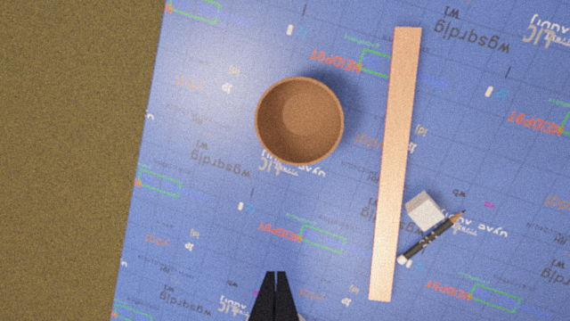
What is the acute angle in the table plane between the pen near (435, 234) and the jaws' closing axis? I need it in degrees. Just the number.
46

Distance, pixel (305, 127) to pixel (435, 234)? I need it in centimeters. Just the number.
18

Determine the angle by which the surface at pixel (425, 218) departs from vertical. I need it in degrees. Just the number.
90

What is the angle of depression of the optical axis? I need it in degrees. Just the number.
71

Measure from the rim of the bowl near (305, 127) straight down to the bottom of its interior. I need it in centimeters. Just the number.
4

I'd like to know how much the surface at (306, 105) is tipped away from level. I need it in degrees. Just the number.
0

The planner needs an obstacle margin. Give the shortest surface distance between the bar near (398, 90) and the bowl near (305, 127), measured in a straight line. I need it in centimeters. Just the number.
5

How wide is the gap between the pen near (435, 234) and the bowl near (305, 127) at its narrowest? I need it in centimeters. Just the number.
15

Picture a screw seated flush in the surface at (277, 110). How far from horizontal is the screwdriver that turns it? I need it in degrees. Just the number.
44

